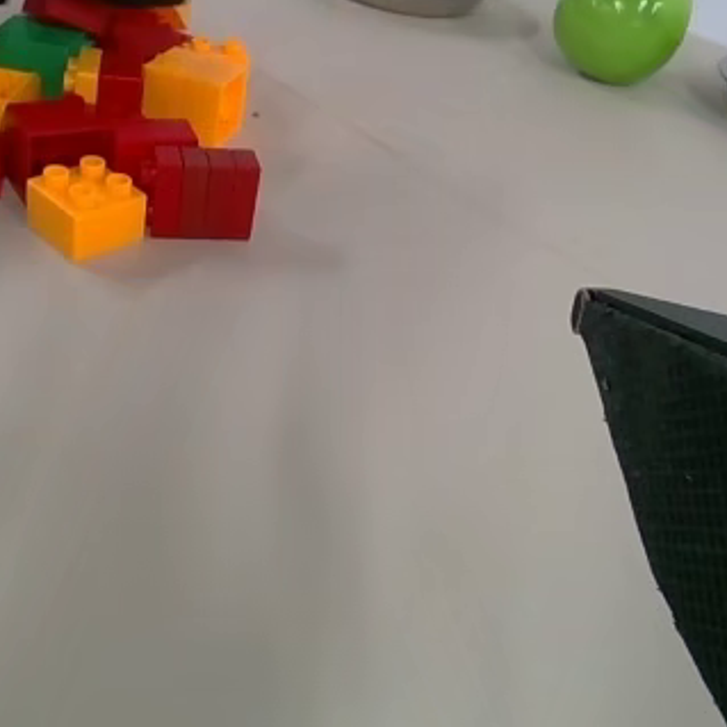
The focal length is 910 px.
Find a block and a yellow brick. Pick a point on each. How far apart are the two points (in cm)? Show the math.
Block: pixel (87, 208), depth ~ 31.5 cm
Yellow brick: pixel (192, 83), depth ~ 39.5 cm
Difference across the image ~ 6.7 cm
Depth difference = 39.5 - 31.5 = 8.0 cm
Distance = sqrt(difference across the image**2 + depth difference**2) = sqrt(6.7**2 + 8.0**2) = 10.4 cm
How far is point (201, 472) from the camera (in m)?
0.238
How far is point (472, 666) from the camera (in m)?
0.196
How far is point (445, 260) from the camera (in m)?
0.350
